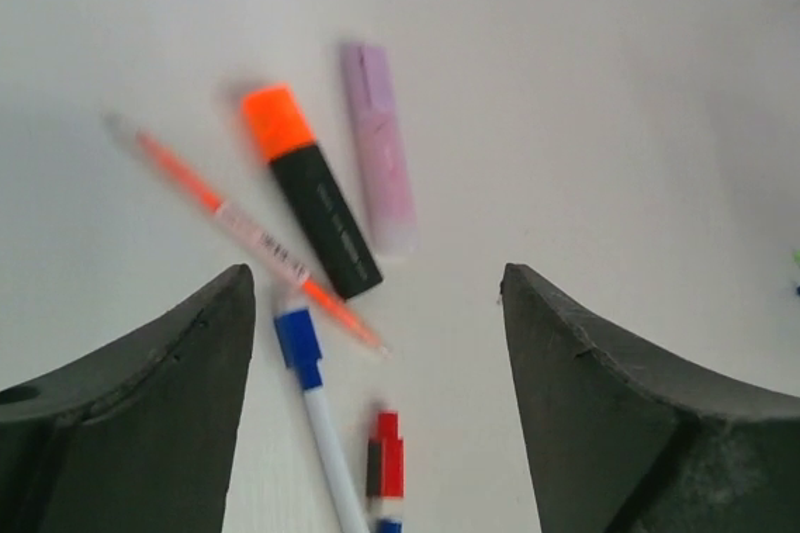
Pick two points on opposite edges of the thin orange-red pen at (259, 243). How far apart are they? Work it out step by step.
True size ≈ 16.3 cm
Edges: (109, 114), (387, 352)
Apparent size = √((387 − 109)² + (352 − 114)²) = 366 px
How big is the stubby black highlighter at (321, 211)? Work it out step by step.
True size ≈ 10.6 cm
Edges: (260, 90), (362, 293)
Apparent size = √((362 − 260)² + (293 − 90)²) = 227 px
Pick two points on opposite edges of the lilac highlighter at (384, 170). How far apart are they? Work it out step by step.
True size ≈ 11.7 cm
Edges: (364, 44), (398, 256)
Apparent size = √((398 − 364)² + (256 − 44)²) = 215 px
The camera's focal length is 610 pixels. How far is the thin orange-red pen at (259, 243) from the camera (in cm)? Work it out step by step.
Distance = focal length × true size / apparent size = 610 × 16.3 / 366 = 27.2 cm
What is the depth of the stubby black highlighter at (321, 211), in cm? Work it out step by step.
Distance = focal length × true size / apparent size = 610 × 10.6 / 227 = 28.5 cm
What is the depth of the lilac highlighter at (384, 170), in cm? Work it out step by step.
Distance = focal length × true size / apparent size = 610 × 11.7 / 215 = 33.2 cm
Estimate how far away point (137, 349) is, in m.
0.09
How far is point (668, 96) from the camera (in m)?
0.51
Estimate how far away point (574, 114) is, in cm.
42.9
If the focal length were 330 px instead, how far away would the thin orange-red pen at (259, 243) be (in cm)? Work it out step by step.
Distance = focal length × true size / apparent size = 330 × 16.3 / 366 = 14.7 cm
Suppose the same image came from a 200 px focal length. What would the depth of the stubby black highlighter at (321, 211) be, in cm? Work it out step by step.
Distance = focal length × true size / apparent size = 200 × 10.6 / 227 = 9.3 cm
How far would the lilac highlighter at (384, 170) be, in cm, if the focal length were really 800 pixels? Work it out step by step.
Distance = focal length × true size / apparent size = 800 × 11.7 / 215 = 43.5 cm
